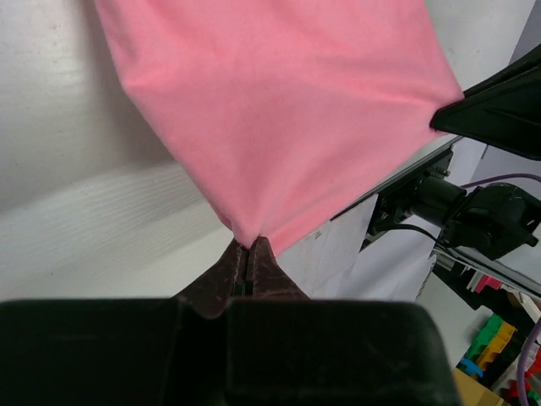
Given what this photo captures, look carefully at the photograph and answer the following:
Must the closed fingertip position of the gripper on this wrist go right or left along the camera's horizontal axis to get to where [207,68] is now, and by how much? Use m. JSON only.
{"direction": "left", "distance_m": 0.022}

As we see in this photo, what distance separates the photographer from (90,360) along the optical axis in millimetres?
31

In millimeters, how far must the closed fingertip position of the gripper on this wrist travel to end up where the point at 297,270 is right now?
225

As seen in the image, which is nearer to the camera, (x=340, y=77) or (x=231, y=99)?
(x=231, y=99)

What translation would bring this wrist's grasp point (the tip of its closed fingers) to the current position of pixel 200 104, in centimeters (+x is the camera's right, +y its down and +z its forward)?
(-2.4, -6.4, 0.5)

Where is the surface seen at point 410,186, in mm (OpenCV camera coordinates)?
(203, -27, 459)

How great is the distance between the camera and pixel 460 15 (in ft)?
1.133

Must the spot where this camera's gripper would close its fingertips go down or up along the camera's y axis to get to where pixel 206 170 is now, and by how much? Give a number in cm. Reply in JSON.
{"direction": "up", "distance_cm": 3.2}

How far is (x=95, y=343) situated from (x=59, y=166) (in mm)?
153

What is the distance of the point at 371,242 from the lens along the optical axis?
1.626 feet

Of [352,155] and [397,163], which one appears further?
[397,163]

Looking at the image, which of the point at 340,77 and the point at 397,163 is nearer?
the point at 340,77

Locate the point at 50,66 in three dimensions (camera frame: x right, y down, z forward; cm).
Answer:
(-8.9, -5.8, 13.6)

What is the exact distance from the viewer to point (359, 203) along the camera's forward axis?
39.1 cm

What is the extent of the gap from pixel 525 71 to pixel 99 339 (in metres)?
0.292

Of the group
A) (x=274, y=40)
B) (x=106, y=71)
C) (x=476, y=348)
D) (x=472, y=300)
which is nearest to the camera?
(x=106, y=71)

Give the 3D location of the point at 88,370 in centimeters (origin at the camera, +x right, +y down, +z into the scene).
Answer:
(-1.6, 1.5, 3.1)

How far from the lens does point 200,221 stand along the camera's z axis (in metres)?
0.236

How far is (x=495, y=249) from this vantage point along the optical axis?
0.400m

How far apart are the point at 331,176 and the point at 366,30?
9.9cm

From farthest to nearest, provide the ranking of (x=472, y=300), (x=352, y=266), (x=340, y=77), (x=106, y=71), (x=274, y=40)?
(x=472, y=300)
(x=352, y=266)
(x=340, y=77)
(x=274, y=40)
(x=106, y=71)

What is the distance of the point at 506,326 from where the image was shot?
2407 millimetres

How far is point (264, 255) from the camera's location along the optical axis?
0.115 m

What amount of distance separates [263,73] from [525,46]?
58.2 cm

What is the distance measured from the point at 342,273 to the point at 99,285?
344mm

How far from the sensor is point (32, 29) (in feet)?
0.417

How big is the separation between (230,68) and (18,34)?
0.086 metres
